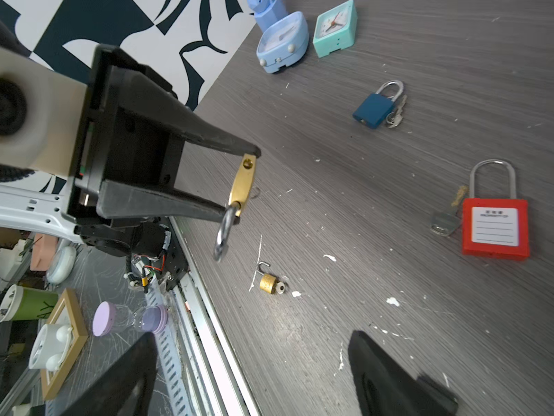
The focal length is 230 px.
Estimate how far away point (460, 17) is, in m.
0.291
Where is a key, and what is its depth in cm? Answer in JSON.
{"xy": [446, 221], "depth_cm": 22.9}
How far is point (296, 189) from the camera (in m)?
0.346
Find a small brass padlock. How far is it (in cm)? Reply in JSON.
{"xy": [273, 285], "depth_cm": 30.5}
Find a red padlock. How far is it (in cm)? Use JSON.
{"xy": [494, 218], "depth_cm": 19.8}
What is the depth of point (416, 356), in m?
0.211
